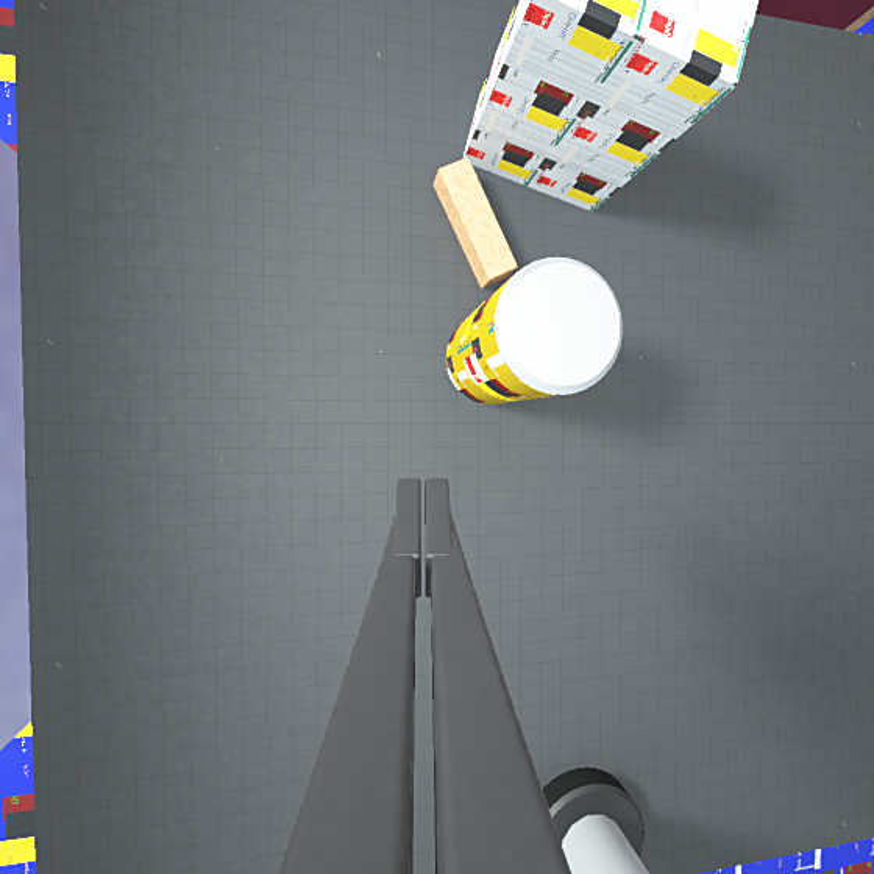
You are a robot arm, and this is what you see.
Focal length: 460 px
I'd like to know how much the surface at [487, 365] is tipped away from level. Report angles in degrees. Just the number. 90
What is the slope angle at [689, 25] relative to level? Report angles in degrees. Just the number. 0
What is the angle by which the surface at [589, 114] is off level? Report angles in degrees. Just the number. 90
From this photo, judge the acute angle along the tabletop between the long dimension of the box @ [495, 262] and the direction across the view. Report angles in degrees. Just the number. 63
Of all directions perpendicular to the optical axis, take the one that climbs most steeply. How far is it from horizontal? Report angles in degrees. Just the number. 11
